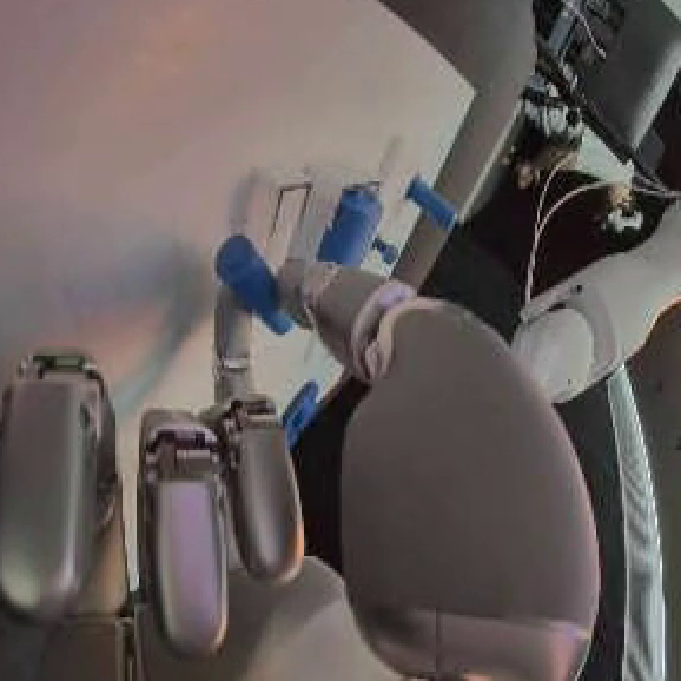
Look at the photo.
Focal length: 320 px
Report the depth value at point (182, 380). Roughly 14.2 cm.
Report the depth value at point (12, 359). Roughly 5.9 cm.
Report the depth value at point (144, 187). Roughly 7.7 cm.
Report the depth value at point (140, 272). Roughly 9.0 cm.
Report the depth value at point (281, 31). Roughly 8.6 cm.
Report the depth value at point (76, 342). Roughly 7.8 cm.
